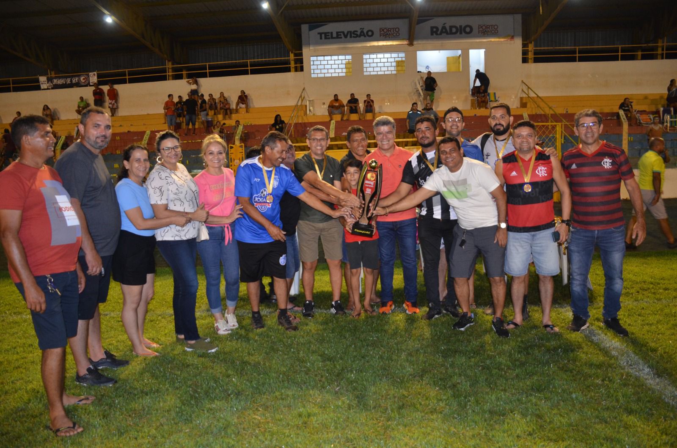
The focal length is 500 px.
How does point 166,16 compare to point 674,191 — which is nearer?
point 674,191

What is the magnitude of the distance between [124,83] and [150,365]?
86.8ft

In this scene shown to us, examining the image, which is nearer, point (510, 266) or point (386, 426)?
point (386, 426)

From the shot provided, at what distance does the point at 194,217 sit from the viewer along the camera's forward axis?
4.57 meters

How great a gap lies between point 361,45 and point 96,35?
44.0 feet

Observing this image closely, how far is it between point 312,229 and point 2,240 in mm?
3216

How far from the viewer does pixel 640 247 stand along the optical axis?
850 centimetres

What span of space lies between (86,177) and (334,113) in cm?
1847

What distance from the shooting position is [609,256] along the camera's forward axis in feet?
16.1

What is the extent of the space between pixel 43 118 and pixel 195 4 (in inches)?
812

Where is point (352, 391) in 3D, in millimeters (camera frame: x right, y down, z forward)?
(107, 1264, 3766)

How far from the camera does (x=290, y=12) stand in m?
22.1

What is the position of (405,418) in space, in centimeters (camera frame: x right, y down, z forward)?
(45, 130, 334)

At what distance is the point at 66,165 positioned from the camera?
3816 millimetres

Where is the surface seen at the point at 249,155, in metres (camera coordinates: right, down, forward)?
(-1.08, -0.83, 6.07)

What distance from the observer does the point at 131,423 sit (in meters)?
3.41

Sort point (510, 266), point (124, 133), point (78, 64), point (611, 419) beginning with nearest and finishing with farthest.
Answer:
point (611, 419)
point (510, 266)
point (124, 133)
point (78, 64)

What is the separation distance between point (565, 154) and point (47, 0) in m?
22.9

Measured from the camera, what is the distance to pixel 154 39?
77.6 ft

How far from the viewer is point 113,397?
3.82 metres

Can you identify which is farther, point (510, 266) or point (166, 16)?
point (166, 16)

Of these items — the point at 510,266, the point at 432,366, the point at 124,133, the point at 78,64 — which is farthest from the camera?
the point at 78,64

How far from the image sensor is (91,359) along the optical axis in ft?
14.5
